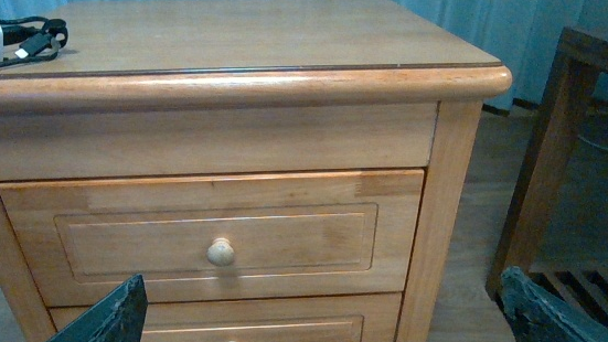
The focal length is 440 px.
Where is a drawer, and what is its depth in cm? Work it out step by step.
Pixel: (221, 237)
Opposite edges: (21, 245), (413, 232)
Size in pixels = sqrt((413 - 21)^2 + (245 - 232)^2) = 392 px
True size ≈ 37.0 cm
Distance from the camera = focal length * true size / size in pixels = 440 * 37.0 / 392 = 41.5 cm
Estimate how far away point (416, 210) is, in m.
0.410
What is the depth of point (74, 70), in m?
0.333
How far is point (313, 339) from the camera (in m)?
0.501
